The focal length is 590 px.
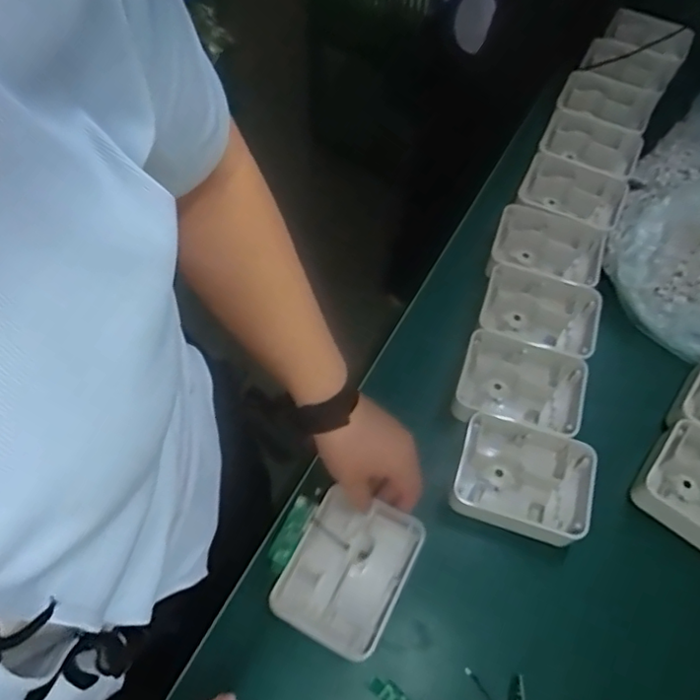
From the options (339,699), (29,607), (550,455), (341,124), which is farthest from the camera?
(341,124)

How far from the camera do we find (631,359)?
693mm

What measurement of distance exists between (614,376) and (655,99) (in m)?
0.422

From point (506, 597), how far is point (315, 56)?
4.565ft

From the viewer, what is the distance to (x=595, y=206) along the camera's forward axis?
0.752m

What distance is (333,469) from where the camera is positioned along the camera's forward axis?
1.687 ft

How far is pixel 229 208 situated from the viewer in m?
0.398

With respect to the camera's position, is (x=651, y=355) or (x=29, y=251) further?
(x=651, y=355)

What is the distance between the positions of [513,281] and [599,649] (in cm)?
42.4

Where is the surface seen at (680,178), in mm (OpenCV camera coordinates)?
(422, -218, 751)

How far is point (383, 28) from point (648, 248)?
0.947 metres

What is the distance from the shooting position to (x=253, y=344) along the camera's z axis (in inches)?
17.95

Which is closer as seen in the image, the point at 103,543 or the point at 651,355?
the point at 103,543

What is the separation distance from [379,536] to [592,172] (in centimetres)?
54.1

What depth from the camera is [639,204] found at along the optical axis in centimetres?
75.9

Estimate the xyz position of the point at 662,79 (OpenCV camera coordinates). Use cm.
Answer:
(44.5, -38.6, 83.9)

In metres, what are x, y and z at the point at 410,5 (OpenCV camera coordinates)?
(0.132, -0.749, 1.279)

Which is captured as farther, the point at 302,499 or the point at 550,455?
the point at 550,455

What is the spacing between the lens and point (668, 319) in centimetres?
65.4

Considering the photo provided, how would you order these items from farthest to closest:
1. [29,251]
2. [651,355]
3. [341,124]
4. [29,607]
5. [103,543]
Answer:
[341,124], [651,355], [103,543], [29,607], [29,251]

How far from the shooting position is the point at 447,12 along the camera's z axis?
3.812 feet

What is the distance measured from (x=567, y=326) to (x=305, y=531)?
0.374 m

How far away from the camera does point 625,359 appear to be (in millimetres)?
697
